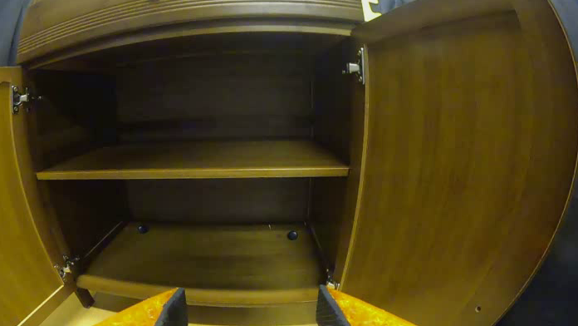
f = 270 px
In this photo, of the spot at (414, 140) and the spot at (286, 247), the one closer to the camera is the spot at (414, 140).
In the depth comparison of the spot at (72, 242) and the spot at (447, 51), the closer one is the spot at (447, 51).
Of the spot at (214, 81) and the spot at (388, 193), the one farther from the camera is the spot at (214, 81).
The camera is separated from the spot at (361, 313) by 10.6 cm.
Measured in 3D, the distance from the spot at (447, 51) to the spot at (72, 242) is 67.7 cm.
